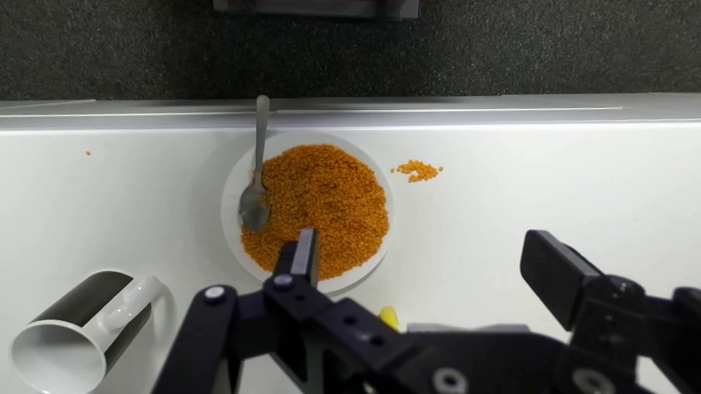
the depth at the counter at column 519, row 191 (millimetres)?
Roughly 435 mm from the viewpoint.
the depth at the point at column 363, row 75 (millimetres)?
Roughly 1236 mm from the viewpoint.
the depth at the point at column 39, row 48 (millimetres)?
Roughly 1167 mm from the viewpoint.
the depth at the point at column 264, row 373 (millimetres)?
Roughly 492 mm from the viewpoint.
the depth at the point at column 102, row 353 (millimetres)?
Roughly 368 mm from the viewpoint.
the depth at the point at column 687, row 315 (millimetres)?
Roughly 110 mm from the viewpoint.
